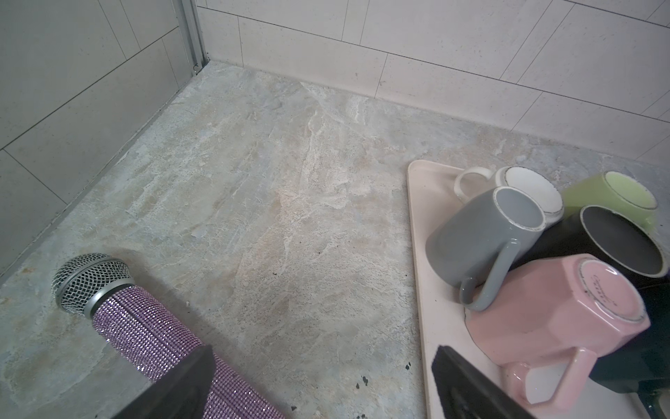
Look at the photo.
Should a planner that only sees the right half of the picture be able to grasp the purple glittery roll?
no
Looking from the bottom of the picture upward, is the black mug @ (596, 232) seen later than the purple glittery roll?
yes
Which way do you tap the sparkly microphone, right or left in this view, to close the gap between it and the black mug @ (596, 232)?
right
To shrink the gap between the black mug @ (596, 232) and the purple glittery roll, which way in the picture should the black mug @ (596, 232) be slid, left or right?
left
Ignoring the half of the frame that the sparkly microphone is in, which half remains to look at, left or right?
right
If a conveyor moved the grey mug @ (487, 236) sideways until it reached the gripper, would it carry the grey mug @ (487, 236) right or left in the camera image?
left
